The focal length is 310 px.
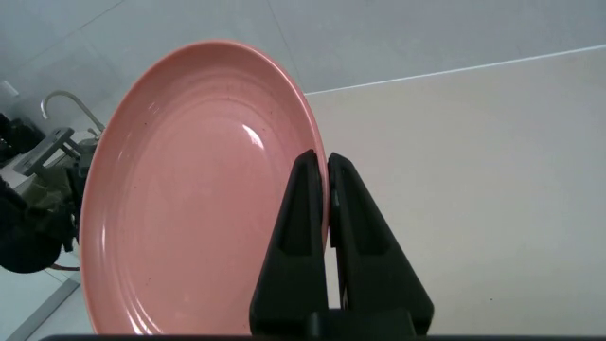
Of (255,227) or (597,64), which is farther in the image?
(597,64)

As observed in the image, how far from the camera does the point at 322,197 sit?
10.4 centimetres

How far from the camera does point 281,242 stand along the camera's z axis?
82 millimetres

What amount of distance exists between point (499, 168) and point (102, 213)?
422mm

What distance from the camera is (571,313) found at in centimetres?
24.9

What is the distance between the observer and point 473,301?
286 mm

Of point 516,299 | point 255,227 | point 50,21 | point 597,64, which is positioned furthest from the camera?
point 50,21

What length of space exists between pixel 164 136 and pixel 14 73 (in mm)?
1898

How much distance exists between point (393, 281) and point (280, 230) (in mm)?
32

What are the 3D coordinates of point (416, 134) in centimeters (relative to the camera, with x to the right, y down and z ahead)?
(19.2, -6.1, 50.5)

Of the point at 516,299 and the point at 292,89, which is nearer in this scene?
the point at 292,89

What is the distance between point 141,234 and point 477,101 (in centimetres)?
52.4

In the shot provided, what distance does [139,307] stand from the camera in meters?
0.165

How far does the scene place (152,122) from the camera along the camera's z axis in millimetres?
175

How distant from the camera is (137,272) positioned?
0.558ft

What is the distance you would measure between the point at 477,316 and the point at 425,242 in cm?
9.3

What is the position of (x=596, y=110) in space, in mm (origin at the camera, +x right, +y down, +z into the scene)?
(382, -79, 393)

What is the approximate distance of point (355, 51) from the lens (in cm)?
69.7

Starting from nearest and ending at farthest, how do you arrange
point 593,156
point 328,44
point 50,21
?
point 593,156, point 328,44, point 50,21

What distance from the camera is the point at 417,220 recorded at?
379 mm

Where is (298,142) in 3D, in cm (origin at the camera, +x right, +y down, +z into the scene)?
(0.0, -1.2, 13.2)

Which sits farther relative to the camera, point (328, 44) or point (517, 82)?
point (328, 44)
